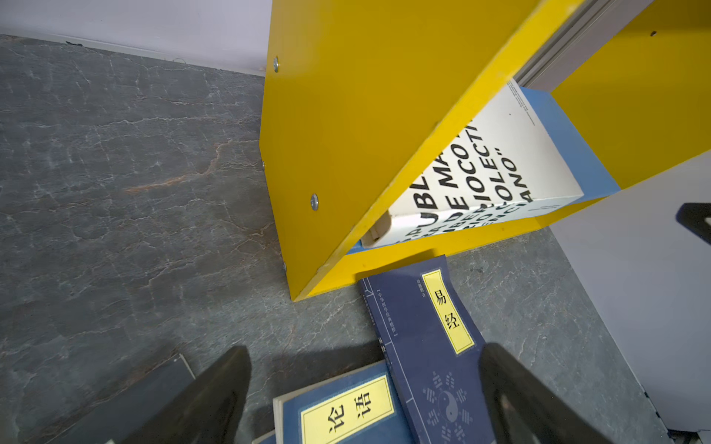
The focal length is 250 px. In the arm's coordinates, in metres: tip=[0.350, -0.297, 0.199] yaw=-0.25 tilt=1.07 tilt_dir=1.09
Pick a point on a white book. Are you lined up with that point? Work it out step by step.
White book: pixel (500, 176)
Going straight down, the gripper lands at: (281, 378)
Error right in the image ≈ 0.112 m
Error up in the image ≈ 0.116 m
Image right, in the arm's axes = (cos(yaw), sin(yaw)) = (cos(-0.25), sin(-0.25)) = (0.969, -0.247)
Image up, in the arm's axes = (-sin(yaw), cos(yaw)) = (0.247, 0.969)
Move = error right × image right + error up × image up = 0.112 × (0.969, -0.247) + 0.116 × (0.247, 0.969) = (0.137, 0.085) m
Goal = tip + move = (0.350, -0.297) + (0.137, 0.085) = (0.487, -0.212) m
Length of the move = √(0.137² + 0.085²) = 0.161 m
Lined up (within 0.02 m)? 0.161 ≥ 0.02, so no
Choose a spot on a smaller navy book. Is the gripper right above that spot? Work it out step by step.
Smaller navy book: pixel (428, 332)
Going straight down, the gripper lands at: (281, 378)
Error right in the image ≈ 0.154 m
Error up in the image ≈ 0.043 m
Image right, in the arm's axes = (cos(yaw), sin(yaw)) = (cos(-0.25), sin(-0.25)) = (0.969, -0.247)
Image up, in the arm's axes = (-sin(yaw), cos(yaw)) = (0.247, 0.969)
Move = error right × image right + error up × image up = 0.154 × (0.969, -0.247) + 0.043 × (0.247, 0.969) = (0.160, 0.004) m
Goal = tip + move = (0.350, -0.297) + (0.160, 0.004) = (0.510, -0.293) m
Length of the move = √(0.160² + 0.004²) = 0.160 m
Lined up (within 0.02 m)? 0.160 ≥ 0.02, so no
